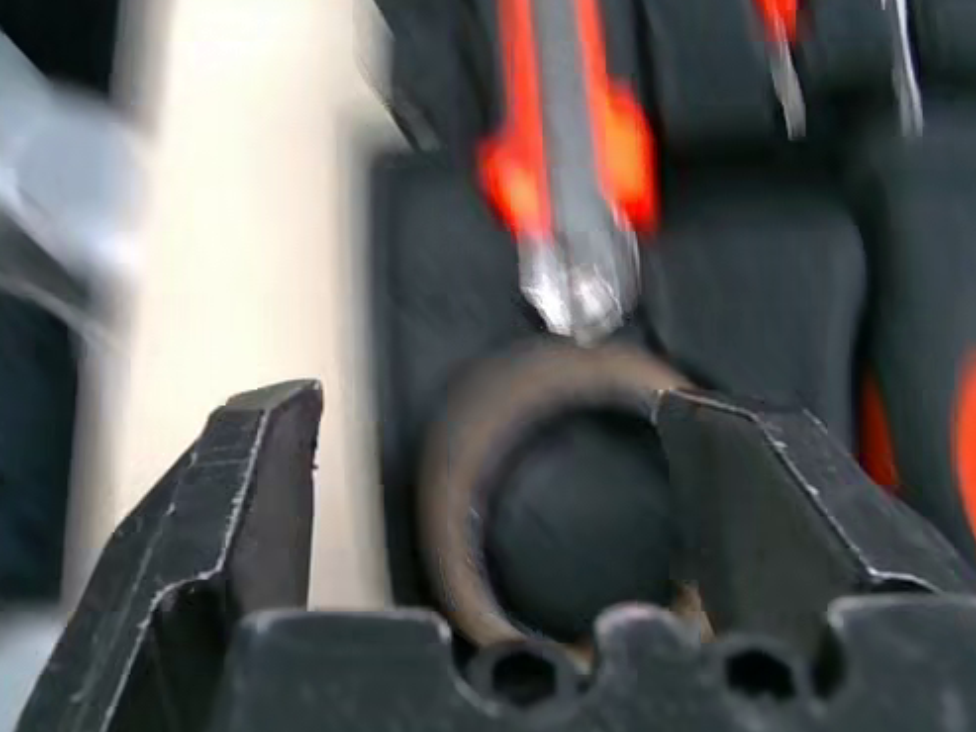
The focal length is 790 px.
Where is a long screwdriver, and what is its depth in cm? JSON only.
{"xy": [959, 434], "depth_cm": 11.4}
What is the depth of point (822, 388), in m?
0.120
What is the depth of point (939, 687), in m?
0.052
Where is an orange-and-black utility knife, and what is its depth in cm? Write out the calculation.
Pixel: (569, 151)
Endpoints: (491, 132), (643, 122)
Size in the image = sqrt((643 - 491)^2 + (132 - 122)^2) = 152 px
Physical size ≈ 2.8 cm
Distance from the camera = focal length * physical size / size in the image = 790 * 2.8 / 152 = 14.6 cm
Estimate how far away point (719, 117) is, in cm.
14.3
